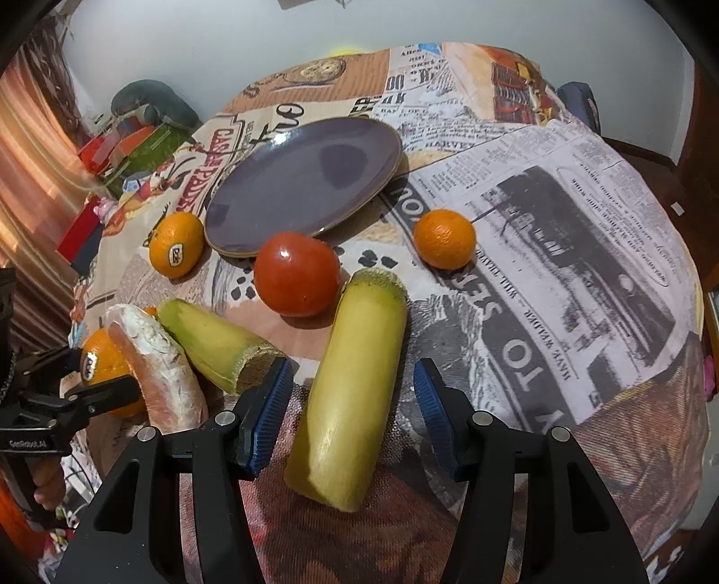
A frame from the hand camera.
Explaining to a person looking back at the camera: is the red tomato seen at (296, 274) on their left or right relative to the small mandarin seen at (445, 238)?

Right

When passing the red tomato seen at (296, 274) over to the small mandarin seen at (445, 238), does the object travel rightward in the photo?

Yes

